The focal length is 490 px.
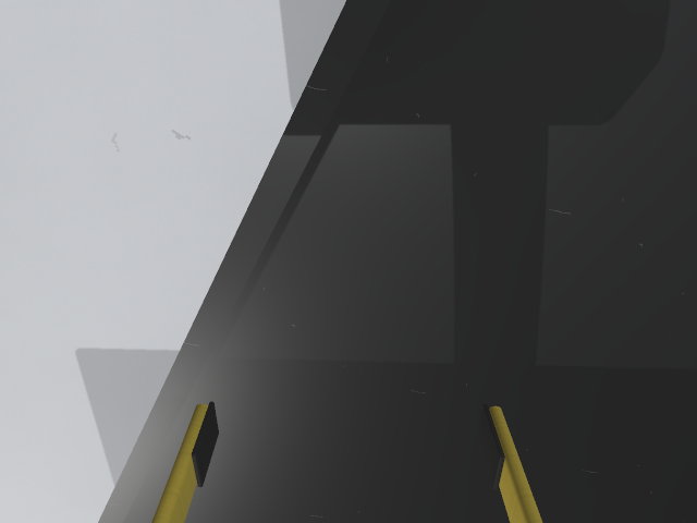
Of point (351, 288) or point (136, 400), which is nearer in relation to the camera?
point (351, 288)

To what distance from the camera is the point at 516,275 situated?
0.11 m

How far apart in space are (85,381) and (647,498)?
16.0 cm

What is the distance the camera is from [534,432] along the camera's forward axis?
0.13m

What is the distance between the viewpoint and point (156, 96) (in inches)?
3.92

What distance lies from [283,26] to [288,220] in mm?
38

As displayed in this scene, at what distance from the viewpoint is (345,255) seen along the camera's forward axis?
0.11 metres

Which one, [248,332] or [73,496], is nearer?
[248,332]

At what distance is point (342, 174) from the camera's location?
102 mm

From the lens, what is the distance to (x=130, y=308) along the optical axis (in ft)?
0.40

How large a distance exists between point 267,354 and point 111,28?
0.08m

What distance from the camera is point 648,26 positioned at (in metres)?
0.09

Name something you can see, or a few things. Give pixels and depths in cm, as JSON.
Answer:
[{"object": "tray", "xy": [457, 278], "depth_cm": 11.1}]

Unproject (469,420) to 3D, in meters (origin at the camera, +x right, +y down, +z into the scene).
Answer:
(0.032, 0.042, 0.130)

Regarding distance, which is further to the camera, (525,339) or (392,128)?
(525,339)

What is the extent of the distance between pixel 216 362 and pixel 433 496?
0.07 m

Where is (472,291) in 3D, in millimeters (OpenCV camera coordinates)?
(28, 7, 113)

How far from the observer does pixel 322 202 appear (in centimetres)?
10.4
